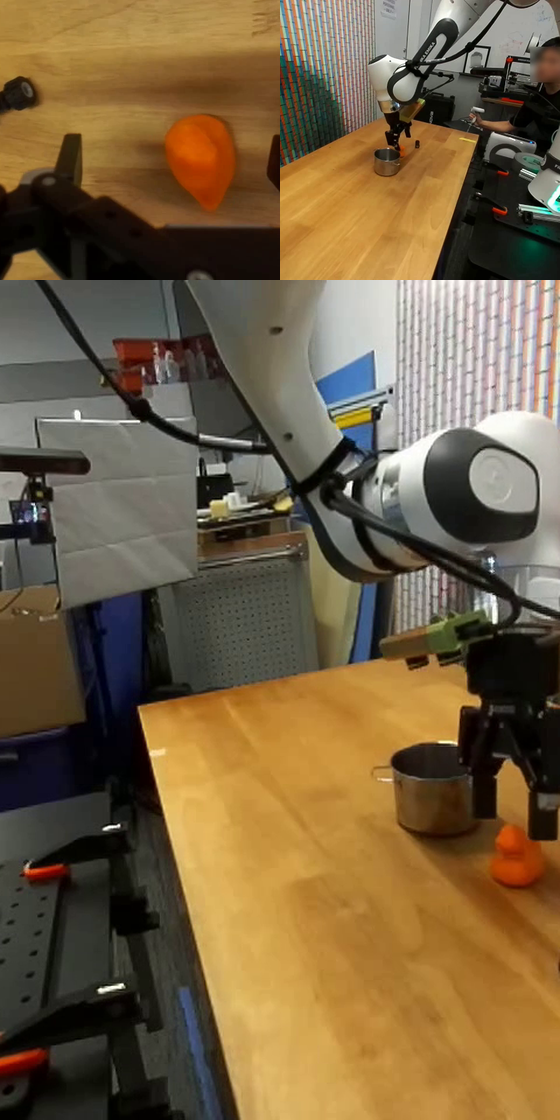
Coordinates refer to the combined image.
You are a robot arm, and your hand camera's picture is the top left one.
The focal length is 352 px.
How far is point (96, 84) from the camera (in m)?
0.226
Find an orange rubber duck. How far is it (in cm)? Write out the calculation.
Pixel: (202, 154)
Opposite edges: (184, 117), (223, 196)
Size in pixels = √((223 - 184)² + (196 - 117)²) = 88 px
Actual size ≈ 4.7 cm
Distance from the camera = focal length × actual size / size in pixels = 352 × 4.7 / 88 = 18.8 cm
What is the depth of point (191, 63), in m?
0.207
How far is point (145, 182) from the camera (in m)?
0.226
